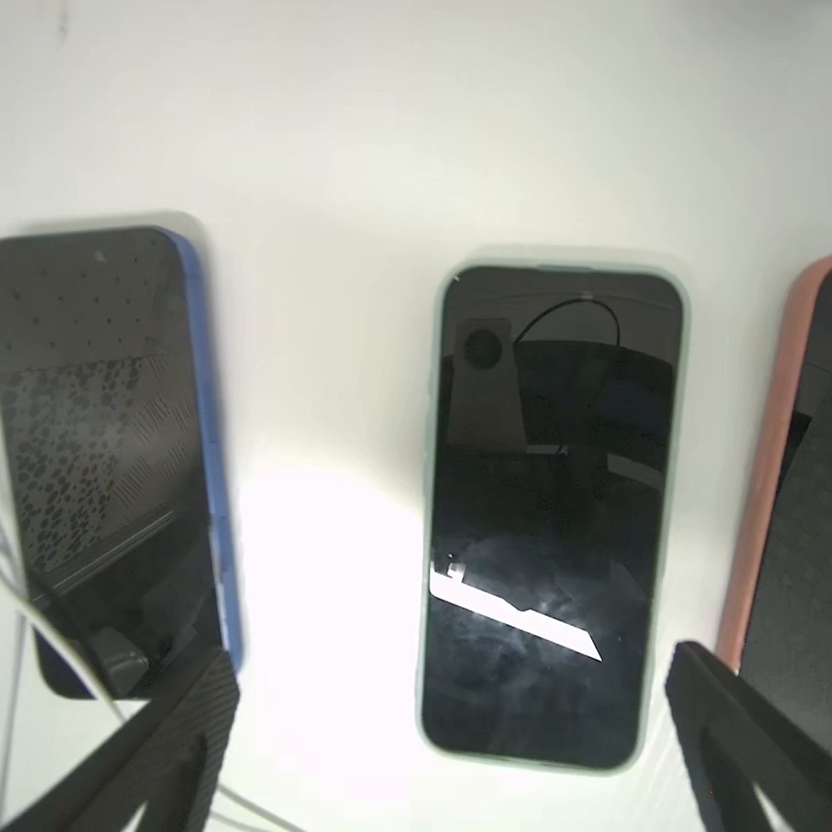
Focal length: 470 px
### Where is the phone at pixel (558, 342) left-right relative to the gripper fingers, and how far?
right: 3.2 cm

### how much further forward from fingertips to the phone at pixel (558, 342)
7.1 cm

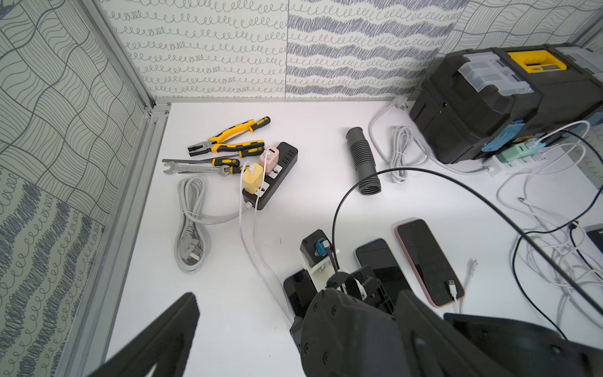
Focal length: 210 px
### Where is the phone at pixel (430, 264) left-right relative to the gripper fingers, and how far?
right: 25.9 cm

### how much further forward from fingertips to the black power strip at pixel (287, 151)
40.9 cm

